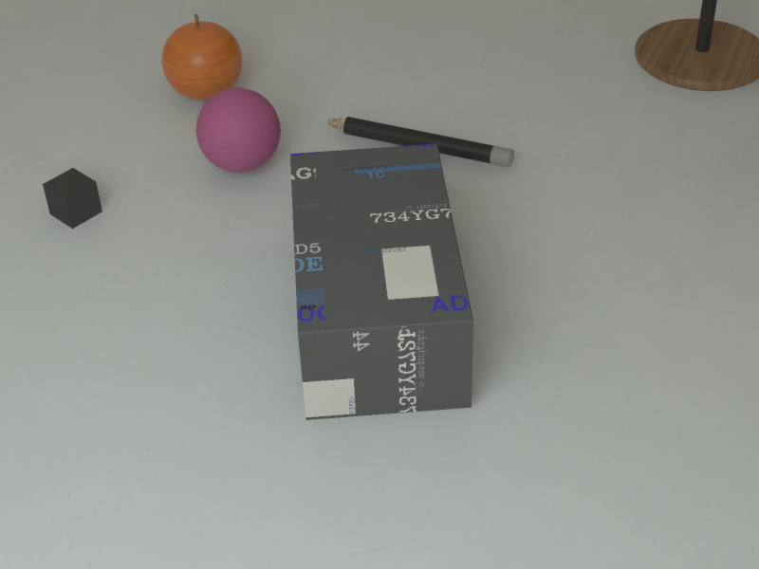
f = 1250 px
the box at (379, 284) vs the marker at (422, 137), which is further away
[A] the box [B] the marker
Answer:
B
Find the distance between the surface at (684, 66) and the camera.
[A] 188.6 cm [B] 94.8 cm
Answer:
B
Looking at this photo, is the ball at (238, 130) or the surface at (351, 478) farther from where the picture was taken?
[A] the surface at (351, 478) [B] the ball at (238, 130)
Answer:
B
Give the 3D distance separating the surface at (569, 389) and the ball at (238, 130).
[A] 6.4 cm [B] 28.8 cm [C] 13.6 cm
Answer:
B
How far is it from the block at (72, 197) over to the box at (379, 284)?
[A] 39.5 cm [B] 25.1 cm
Answer:
B
Depth-wise, which is further back, the block at (72, 197) or the surface at (48, 397)?
[A] the surface at (48, 397) [B] the block at (72, 197)
Answer:
B
